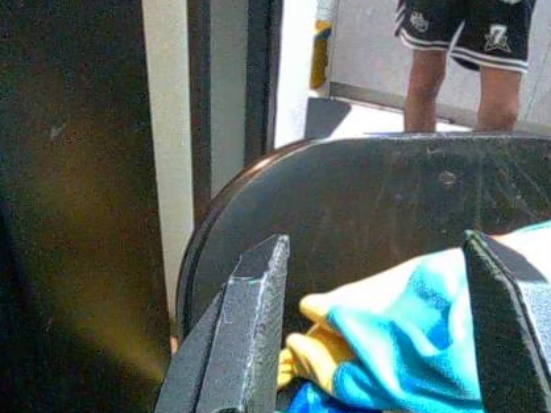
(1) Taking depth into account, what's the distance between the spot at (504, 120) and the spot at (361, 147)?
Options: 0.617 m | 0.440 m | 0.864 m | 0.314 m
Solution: 0.864 m
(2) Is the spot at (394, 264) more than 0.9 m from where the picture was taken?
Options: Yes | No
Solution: No
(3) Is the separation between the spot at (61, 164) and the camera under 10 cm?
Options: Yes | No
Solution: No
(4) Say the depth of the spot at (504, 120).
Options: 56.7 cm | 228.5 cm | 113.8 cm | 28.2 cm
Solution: 113.8 cm
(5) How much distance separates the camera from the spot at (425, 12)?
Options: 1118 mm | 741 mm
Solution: 1118 mm
